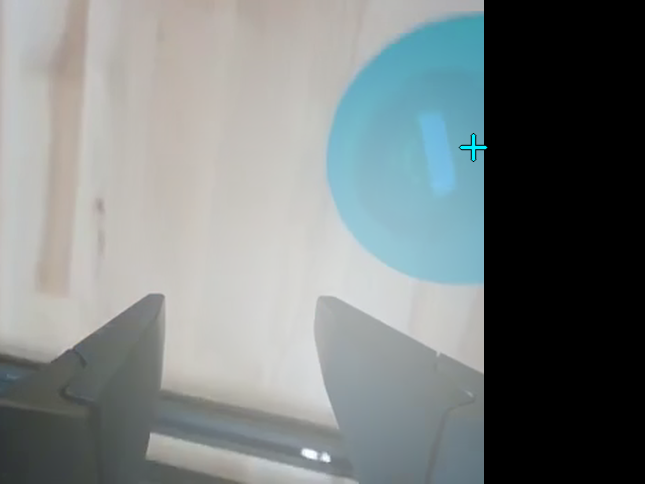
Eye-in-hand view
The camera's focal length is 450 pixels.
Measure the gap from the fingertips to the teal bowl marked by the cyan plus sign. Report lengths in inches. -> 7.6 in.
